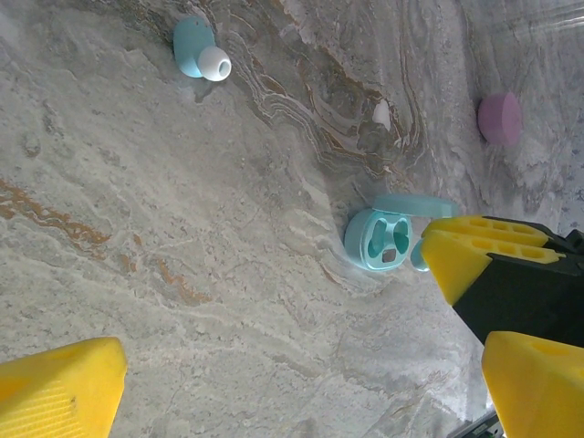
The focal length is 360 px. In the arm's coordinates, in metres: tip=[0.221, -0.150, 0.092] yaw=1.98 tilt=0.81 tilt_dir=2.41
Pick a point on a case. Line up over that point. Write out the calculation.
Case: at (382, 241)
Where the gripper would land: (168, 283)
Gap right in the image ≈ 0.130 m
Gap up in the image ≈ 0.003 m
Image right, in the arm's axes = (cos(yaw), sin(yaw)) = (cos(1.98), sin(1.98)) = (-0.398, 0.917)
Image up, in the arm's axes = (-sin(yaw), cos(yaw)) = (-0.917, -0.398)
Move = gap right · image right + gap up · image up = 0.130 · (-0.398, 0.917) + 0.003 · (-0.917, -0.398) = (-0.054, 0.118) m
Goal = tip + move = (0.221, -0.150) + (-0.054, 0.118) = (0.167, -0.032) m
Length of the move = √((-0.054)² + 0.118²) = 0.130 m
Already lined up (within 0.02 m)? 0.130 ≥ 0.02, so no
